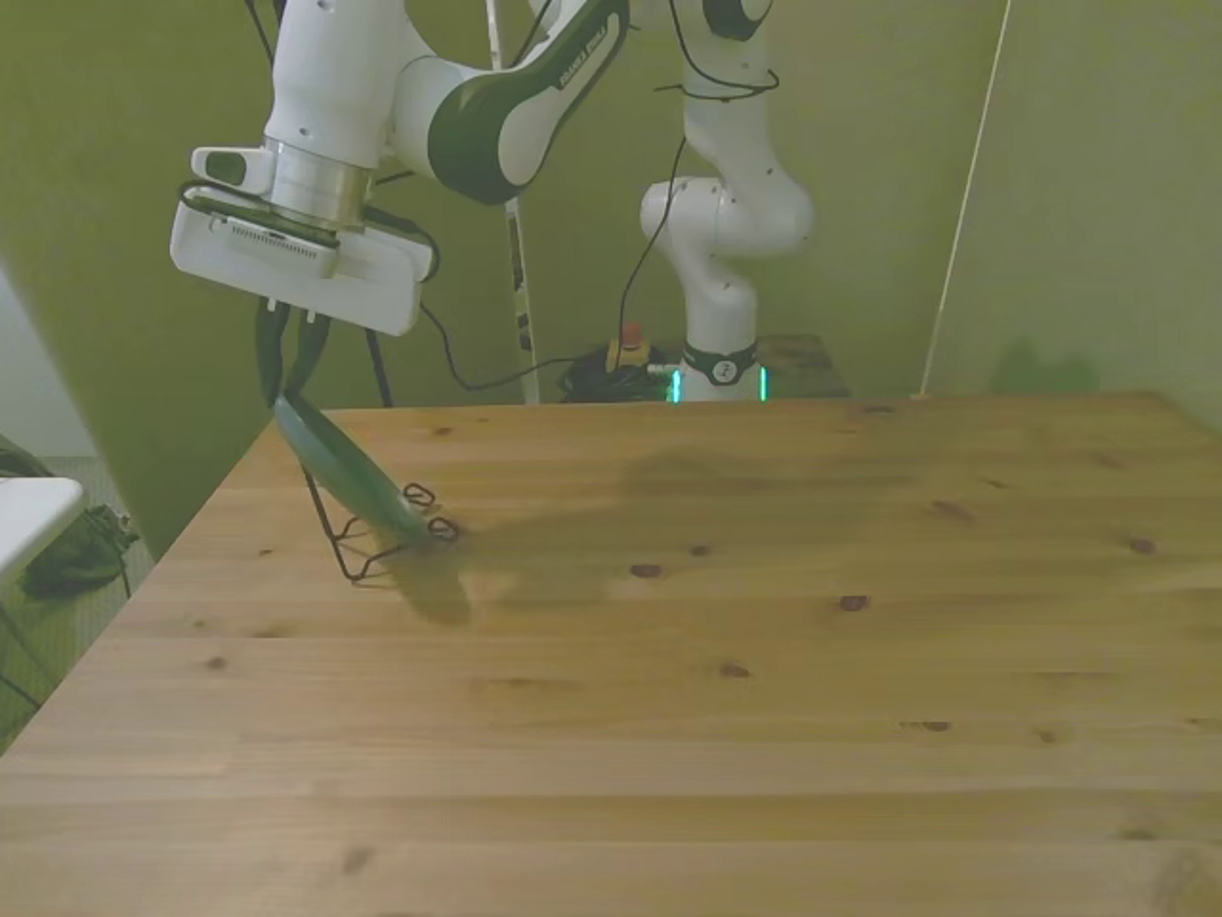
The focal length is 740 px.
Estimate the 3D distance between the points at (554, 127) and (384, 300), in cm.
20.5
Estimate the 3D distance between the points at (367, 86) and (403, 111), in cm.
4.4
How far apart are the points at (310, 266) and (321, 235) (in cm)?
3.0
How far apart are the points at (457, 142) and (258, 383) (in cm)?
27.4
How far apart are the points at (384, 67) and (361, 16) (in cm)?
3.6
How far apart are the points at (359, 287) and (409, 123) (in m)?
0.14
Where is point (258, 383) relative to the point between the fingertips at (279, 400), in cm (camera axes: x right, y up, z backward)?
-1.1, 1.4, 1.7
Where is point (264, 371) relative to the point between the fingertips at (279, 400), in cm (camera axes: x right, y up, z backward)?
-0.4, 2.3, 2.1
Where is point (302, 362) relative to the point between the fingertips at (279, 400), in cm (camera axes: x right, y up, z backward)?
3.0, 3.1, 2.3
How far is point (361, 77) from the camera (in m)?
0.55
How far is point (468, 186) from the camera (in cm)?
59.5
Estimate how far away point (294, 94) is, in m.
0.55
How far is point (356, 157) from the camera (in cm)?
57.3
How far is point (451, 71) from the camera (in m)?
0.58
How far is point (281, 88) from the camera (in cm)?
54.9
